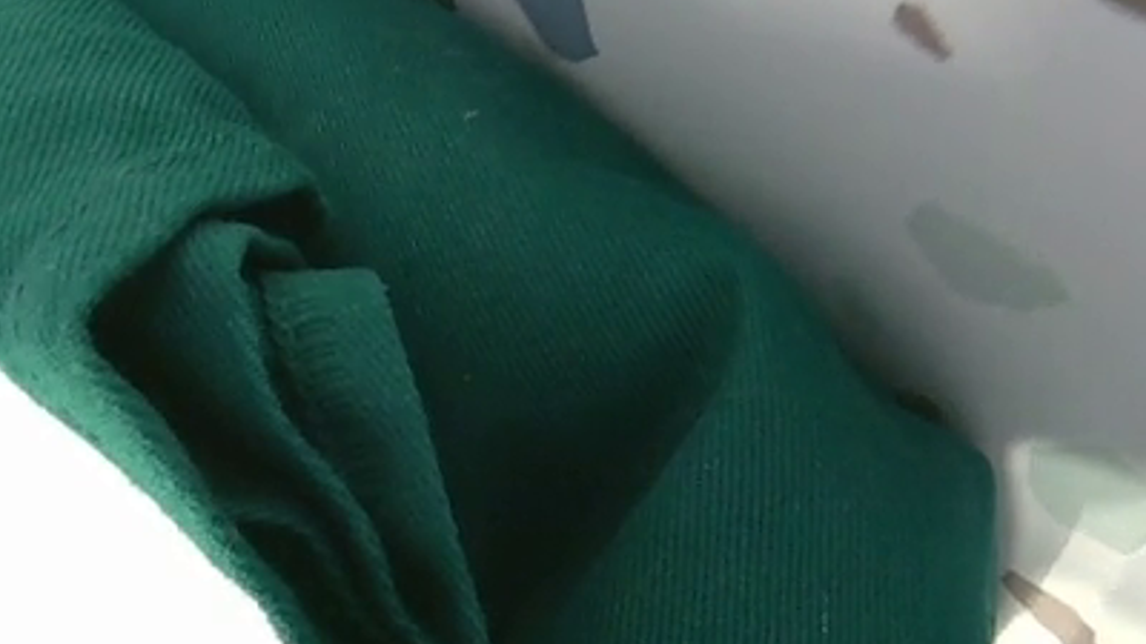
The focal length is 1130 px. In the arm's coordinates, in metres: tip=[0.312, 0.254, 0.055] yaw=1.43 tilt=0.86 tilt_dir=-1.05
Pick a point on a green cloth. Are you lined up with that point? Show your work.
Green cloth: pixel (528, 447)
Where the gripper would land if lowered straight down: (727, 345)
Error right in the image: about -0.005 m
Error up in the image: about 0.039 m, after correcting for the viewing angle (in raw pixels, the point is below the landing spot)
Image right, in the arm's axes = (cos(yaw), sin(yaw)) = (cos(1.43), sin(1.43)) = (0.140, 0.990)
Image up, in the arm's axes = (-sin(yaw), cos(yaw)) = (-0.990, 0.140)
Move = error right * image right + error up * image up = -0.005 * (0.140, 0.990) + 0.039 * (-0.990, 0.140) = (-0.039, 0.001) m
Target = tip + move = (0.312, 0.254) + (-0.039, 0.001) = (0.273, 0.255) m
Distance to move = sqrt((-0.039)^2 + 0.001^2) = 0.039 m
Lined up (within 0.02 m)? 0.039 >= 0.02, so no
